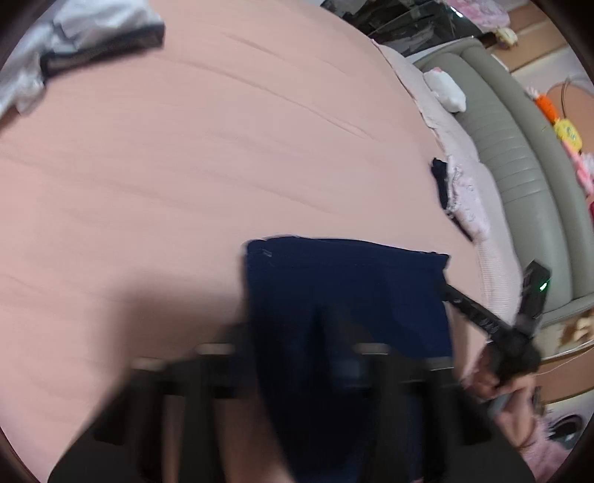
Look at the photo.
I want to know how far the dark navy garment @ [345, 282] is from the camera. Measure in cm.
16.6 cm
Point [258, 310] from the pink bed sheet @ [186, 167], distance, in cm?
10.5 cm
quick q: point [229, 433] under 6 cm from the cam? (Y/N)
N
